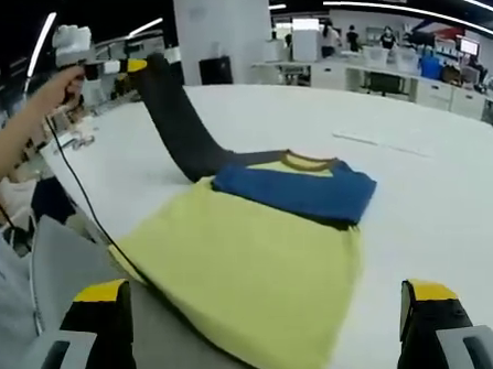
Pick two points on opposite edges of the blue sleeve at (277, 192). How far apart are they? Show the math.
True span ≈ 30.6 cm
Endpoints: (215, 190), (372, 197)
Apparent span = √((372 − 215)² + (197 − 190)²) = 157 px
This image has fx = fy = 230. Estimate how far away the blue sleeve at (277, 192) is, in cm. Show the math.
Distance = focal length × true span / apparent span = 230 × 30.6 / 157 = 44.8 cm
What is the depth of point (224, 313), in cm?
25.0
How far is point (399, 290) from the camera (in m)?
0.25
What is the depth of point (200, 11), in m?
2.46
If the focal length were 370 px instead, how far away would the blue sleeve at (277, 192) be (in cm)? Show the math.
Distance = focal length × true span / apparent span = 370 × 30.6 / 157 = 72.1 cm
